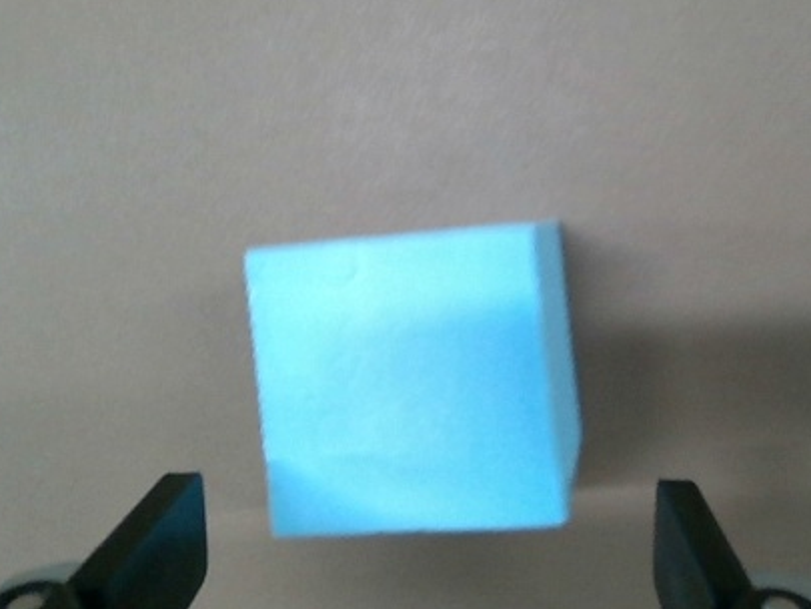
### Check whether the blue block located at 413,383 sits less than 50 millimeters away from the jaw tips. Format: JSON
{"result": true}

